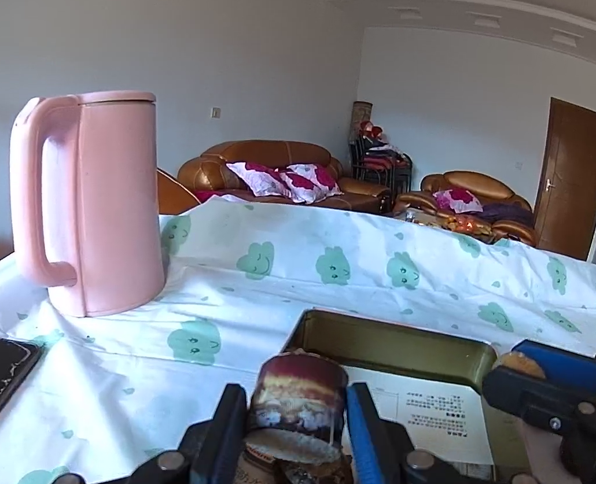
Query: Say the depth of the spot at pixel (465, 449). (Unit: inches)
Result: 7.1 inches.
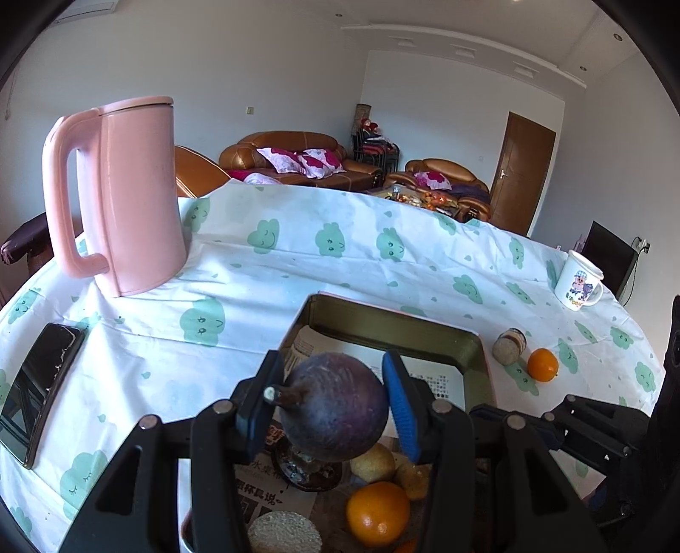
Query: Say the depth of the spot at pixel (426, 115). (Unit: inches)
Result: 134.0 inches.
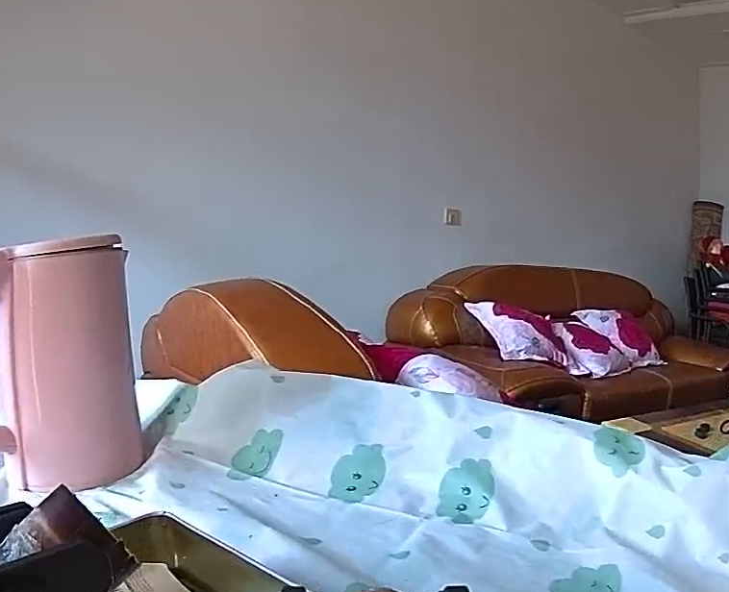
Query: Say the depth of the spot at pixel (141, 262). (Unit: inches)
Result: 93.6 inches.
